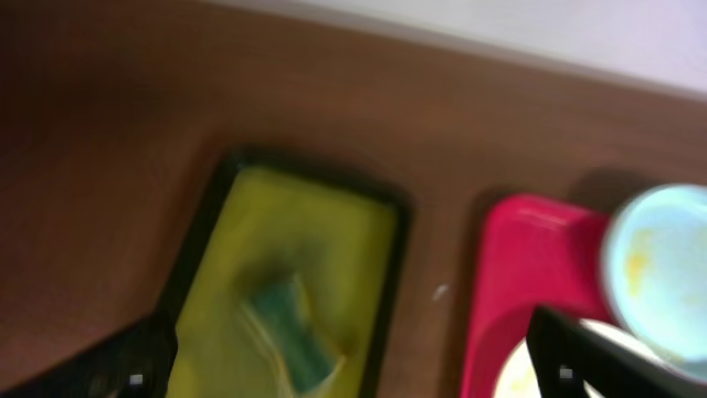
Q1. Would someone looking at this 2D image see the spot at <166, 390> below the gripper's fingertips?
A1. yes

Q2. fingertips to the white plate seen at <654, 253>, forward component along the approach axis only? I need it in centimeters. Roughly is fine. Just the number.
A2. 24

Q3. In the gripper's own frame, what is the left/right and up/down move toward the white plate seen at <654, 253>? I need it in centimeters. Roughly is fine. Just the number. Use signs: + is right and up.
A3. (31, -14)

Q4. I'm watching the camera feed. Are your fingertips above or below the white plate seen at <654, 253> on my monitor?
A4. below

